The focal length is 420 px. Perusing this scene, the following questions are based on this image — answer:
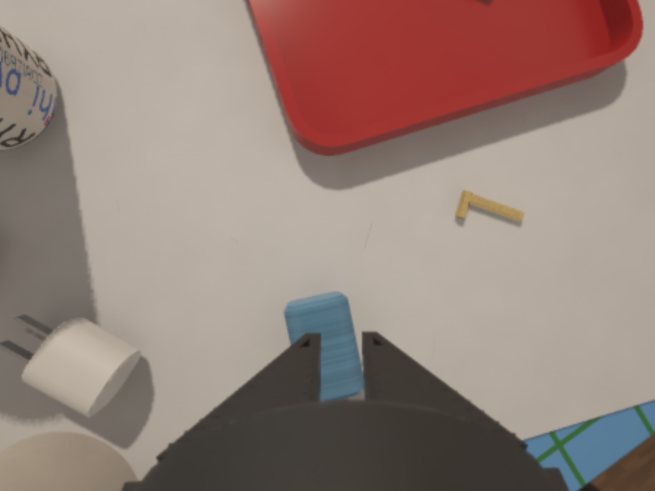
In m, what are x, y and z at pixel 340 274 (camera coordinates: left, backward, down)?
(-0.007, -0.215, 0.015)

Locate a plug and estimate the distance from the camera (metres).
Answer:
[75,363], 0.178 metres

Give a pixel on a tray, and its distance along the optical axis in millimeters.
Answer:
(429, 48), 217 millimeters

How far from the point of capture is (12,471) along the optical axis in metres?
0.170

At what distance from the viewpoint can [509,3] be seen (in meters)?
0.220

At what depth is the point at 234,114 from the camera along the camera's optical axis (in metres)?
0.213

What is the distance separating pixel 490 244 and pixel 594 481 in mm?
1154

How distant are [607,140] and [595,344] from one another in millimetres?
112

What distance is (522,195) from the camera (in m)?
0.222

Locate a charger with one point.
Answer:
(334, 341)

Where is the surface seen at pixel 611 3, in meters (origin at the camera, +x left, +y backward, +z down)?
(-0.151, -0.216, -0.128)

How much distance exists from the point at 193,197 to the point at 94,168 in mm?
48

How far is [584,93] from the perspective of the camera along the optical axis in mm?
225

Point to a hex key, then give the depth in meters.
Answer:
[487, 206], 0.216 meters

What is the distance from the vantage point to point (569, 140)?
8.82 inches

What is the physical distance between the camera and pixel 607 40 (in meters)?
0.223

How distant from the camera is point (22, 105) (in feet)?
0.603

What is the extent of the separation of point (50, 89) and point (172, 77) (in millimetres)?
53
